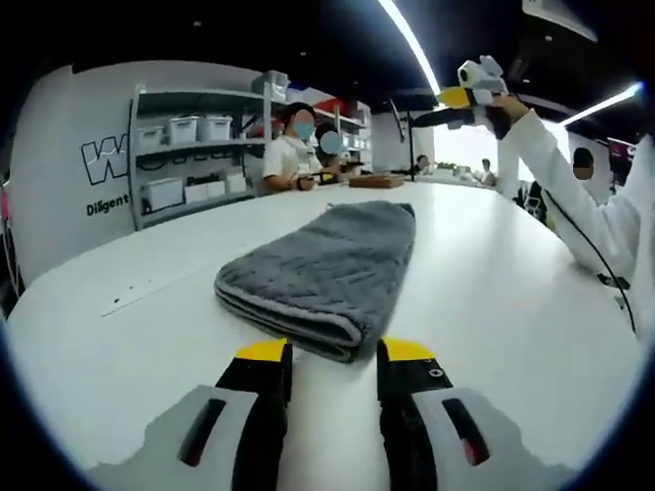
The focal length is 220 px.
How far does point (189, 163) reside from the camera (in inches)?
80.86

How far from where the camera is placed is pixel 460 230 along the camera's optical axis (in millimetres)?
378

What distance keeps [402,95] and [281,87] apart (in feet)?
10.895

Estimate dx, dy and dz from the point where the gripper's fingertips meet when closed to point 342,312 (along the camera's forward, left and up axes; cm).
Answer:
(0.3, -0.9, 1.0)

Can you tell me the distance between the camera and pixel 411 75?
10.274 feet

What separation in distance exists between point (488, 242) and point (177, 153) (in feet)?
9.238

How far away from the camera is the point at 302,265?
0.196 m

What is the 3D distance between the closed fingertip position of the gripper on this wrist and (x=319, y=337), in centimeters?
0.9

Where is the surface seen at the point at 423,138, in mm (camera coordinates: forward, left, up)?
(4831, -2394, 2823)

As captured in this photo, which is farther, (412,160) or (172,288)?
(412,160)

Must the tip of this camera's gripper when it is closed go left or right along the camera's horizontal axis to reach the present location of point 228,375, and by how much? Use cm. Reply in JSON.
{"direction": "left", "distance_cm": 4.0}

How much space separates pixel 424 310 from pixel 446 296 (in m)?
0.035

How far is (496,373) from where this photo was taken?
0.089 meters

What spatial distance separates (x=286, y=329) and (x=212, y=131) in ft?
7.304

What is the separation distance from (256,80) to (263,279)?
3.247 m

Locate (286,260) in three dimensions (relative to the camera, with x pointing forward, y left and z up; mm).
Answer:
(208, 45, -14)

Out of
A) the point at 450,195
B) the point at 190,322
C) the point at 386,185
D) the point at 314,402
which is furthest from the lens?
the point at 386,185

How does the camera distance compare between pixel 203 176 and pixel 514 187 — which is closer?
pixel 203 176

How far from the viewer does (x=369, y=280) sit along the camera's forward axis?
170mm

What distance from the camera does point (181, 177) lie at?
2006 mm

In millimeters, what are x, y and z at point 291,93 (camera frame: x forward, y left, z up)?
(2462, 575, 2146)

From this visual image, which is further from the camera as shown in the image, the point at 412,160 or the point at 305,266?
the point at 412,160

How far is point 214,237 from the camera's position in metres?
0.406

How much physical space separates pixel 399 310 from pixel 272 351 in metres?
0.117

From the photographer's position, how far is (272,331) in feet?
0.494

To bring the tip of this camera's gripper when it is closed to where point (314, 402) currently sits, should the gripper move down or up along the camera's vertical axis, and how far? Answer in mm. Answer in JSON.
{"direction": "down", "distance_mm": 35}

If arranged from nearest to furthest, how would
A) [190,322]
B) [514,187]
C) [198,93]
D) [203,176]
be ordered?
[190,322] → [198,93] → [203,176] → [514,187]
